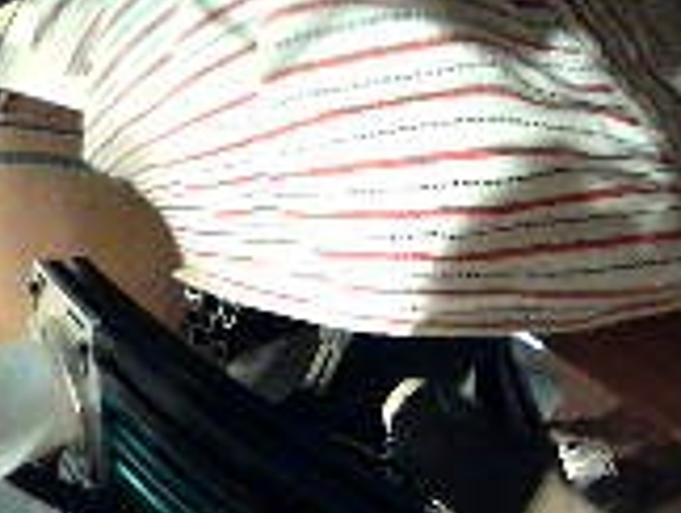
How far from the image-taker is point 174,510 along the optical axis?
0.170 m

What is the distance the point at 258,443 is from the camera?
0.146 metres

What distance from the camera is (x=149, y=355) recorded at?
0.587 ft

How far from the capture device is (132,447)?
18.2cm

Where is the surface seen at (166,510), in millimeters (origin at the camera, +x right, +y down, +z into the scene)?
(-142, 183, 175)

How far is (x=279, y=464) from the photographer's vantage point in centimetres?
13.7

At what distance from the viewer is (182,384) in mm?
168

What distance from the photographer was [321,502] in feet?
0.408

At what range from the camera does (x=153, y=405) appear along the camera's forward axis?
170 millimetres

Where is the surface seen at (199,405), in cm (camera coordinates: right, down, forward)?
(-8.1, 7.9, 15.7)

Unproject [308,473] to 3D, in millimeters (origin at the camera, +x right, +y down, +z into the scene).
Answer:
(-19, 109, 138)

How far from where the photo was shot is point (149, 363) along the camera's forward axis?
0.564 ft
